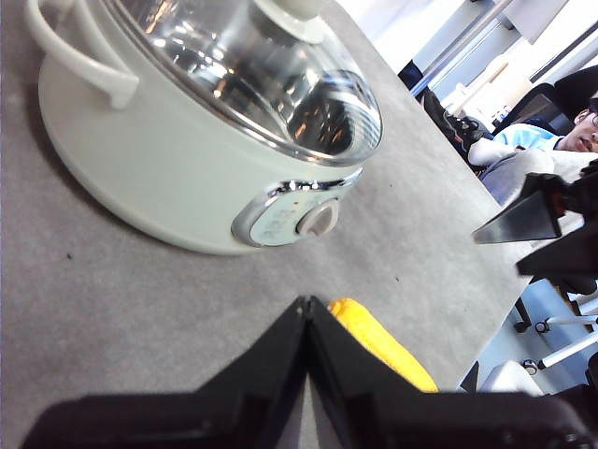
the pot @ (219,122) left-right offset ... 0.049 metres to the left.
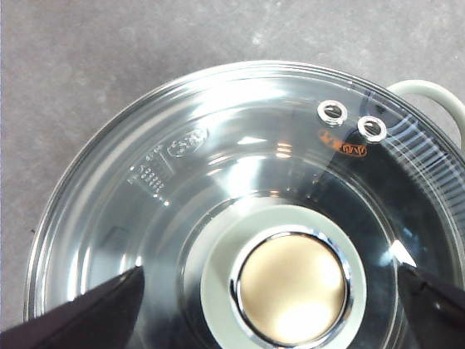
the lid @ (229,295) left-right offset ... 0.017 metres to the left.
